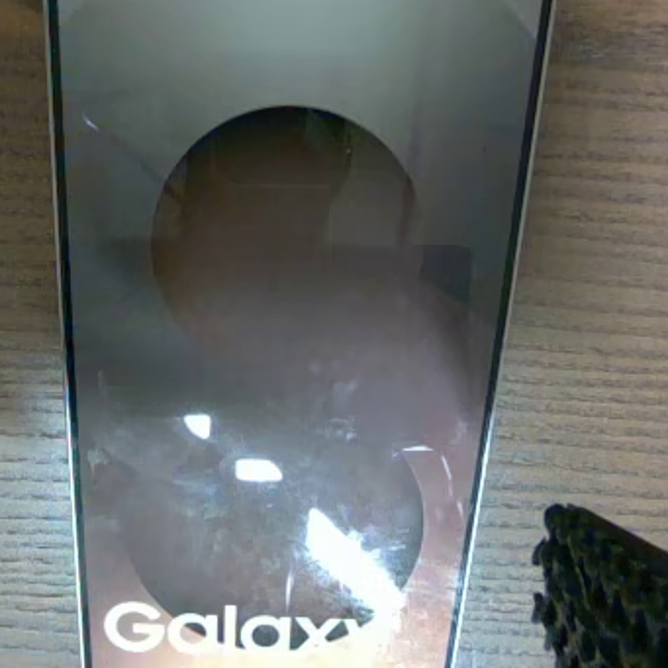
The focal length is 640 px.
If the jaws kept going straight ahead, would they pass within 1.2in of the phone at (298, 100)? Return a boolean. False
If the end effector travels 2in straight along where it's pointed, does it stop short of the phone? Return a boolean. False
